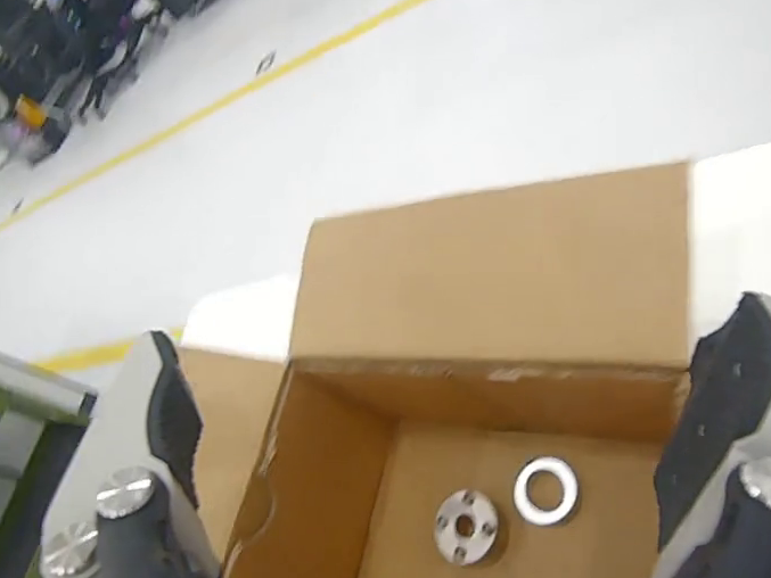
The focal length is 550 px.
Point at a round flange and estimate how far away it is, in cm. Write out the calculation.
Location: (467, 525)
Edge pixels: (466, 489), (466, 564)
Size in the image = 564 - 489 = 75 px
Actual size ~ 5.9 cm
Distance = focal length * actual size / size in the image = 550 * 5.9 / 75 = 43.3 cm
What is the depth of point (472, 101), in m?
1.789
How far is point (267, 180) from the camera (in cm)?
223.1
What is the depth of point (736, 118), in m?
1.248
